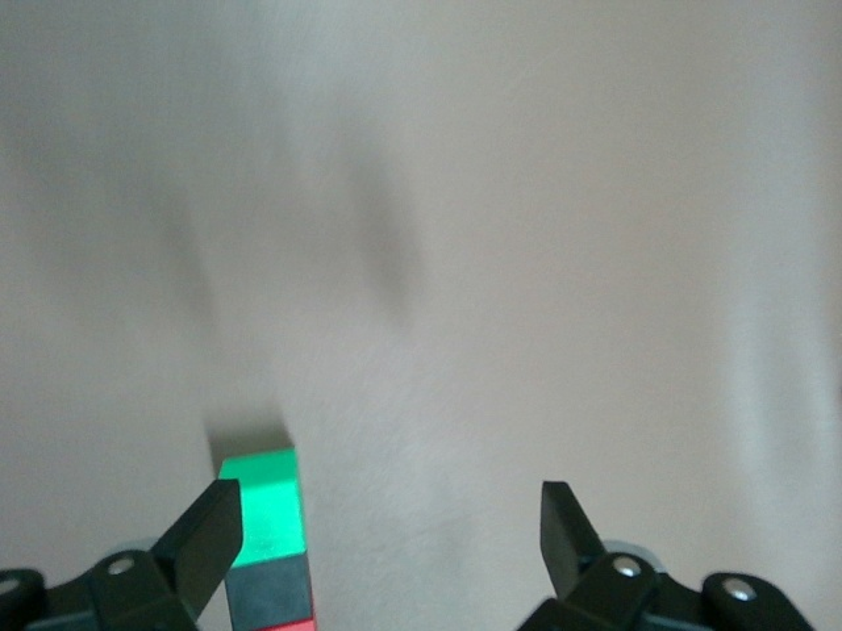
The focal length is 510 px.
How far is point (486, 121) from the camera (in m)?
0.258
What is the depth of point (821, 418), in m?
0.325
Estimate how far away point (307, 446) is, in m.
0.257
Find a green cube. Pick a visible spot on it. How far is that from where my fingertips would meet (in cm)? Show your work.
Where the fingertips would meet: pixel (393, 513), depth ~ 16.4 cm
Green cube: pixel (272, 515), depth ~ 22.8 cm
Forward = object depth - fingertip depth = 22.8 - 16.4 = 6.4 cm
Right of the fingertips ~ -5.8 cm
Down from the fingertips ~ 2.5 cm
Straight-line distance = sqrt(forward**2 + right**2 + down**2) = sqrt(6.4**2 + (-5.8)**2 + 2.5**2) = 9.0 cm
